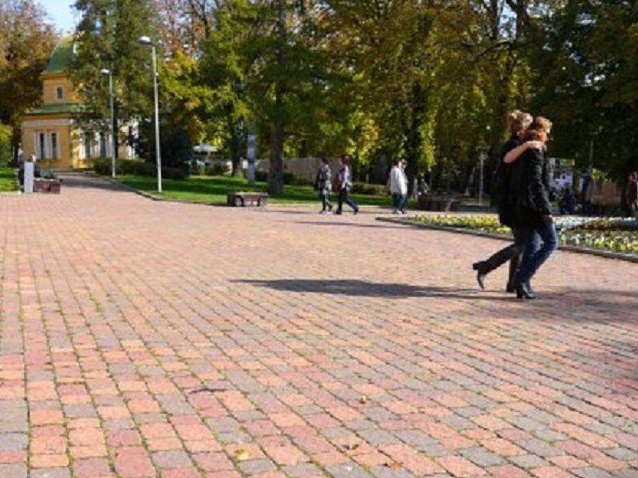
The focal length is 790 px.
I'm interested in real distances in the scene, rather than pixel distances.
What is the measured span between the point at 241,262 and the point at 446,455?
761 cm

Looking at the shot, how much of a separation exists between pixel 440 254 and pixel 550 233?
4.99 metres

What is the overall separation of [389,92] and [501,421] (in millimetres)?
32911

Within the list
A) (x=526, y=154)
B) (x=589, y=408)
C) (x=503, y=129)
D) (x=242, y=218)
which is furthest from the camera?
(x=503, y=129)

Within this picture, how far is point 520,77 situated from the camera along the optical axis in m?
35.4

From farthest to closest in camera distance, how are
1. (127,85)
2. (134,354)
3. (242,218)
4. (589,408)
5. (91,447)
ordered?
1. (127,85)
2. (242,218)
3. (134,354)
4. (589,408)
5. (91,447)

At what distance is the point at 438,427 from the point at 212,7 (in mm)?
48509

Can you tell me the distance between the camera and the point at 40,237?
13.9 metres

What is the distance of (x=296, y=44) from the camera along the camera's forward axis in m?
34.9

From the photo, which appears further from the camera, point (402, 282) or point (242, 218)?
point (242, 218)

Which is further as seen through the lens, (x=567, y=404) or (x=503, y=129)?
(x=503, y=129)

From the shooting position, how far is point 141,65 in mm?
53740

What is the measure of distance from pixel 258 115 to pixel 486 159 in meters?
14.4

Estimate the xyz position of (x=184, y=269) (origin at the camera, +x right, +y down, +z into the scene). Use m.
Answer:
(-1.76, 0.39, 10.37)

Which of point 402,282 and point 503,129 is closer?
point 402,282

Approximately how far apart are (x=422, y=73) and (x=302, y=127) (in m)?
6.20

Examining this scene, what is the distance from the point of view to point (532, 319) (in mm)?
7311

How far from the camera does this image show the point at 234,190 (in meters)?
38.6

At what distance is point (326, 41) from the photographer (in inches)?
1482

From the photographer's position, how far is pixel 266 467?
3638 mm

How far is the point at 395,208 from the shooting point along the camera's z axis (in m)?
25.8

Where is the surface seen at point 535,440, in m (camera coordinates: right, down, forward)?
(1.13, 1.05, 4.06)

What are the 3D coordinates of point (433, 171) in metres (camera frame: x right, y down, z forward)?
(7.73, -4.56, 52.93)
